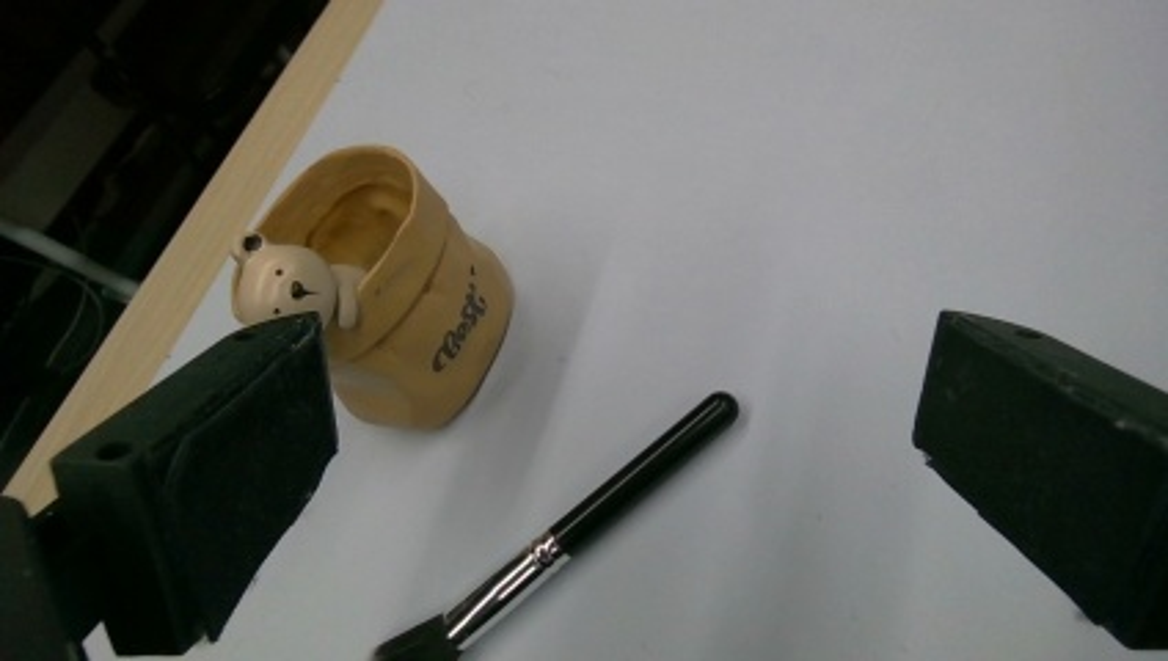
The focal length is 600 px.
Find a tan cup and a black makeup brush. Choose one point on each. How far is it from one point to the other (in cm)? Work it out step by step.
Tan cup: at (362, 210), depth ≈ 23.3 cm
Black makeup brush: at (453, 634), depth ≈ 19.5 cm
Difference in the image plane ≈ 15.3 cm
Depth difference = 23.3 - 19.5 = 3.8 cm
Straight-line distance = √(difference in the image plane² + depth difference²) = √(15.3² + 3.8²) = 15.8 cm
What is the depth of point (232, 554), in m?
0.067
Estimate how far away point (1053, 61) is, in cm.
22.1
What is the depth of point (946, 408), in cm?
8.7
